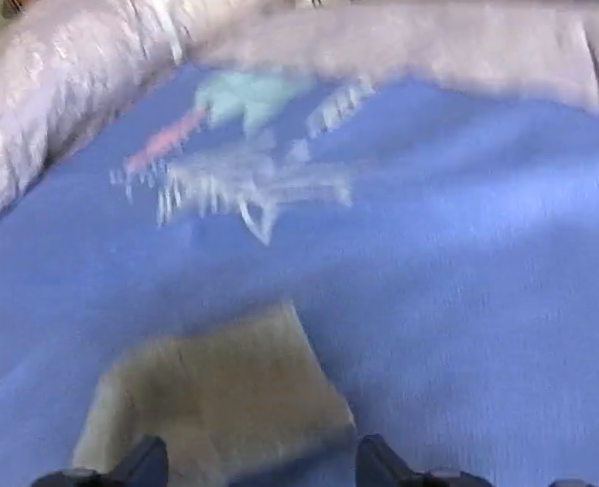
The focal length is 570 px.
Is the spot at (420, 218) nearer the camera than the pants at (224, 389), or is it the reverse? the pants at (224, 389)
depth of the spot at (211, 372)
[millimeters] Roughly 182 millimeters from the viewpoint.
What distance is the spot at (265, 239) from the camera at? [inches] About 11.2 inches from the camera.
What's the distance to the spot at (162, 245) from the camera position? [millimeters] It's 332 millimeters away.
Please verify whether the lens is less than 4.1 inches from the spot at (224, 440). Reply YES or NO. NO
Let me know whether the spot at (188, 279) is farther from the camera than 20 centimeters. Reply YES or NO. YES
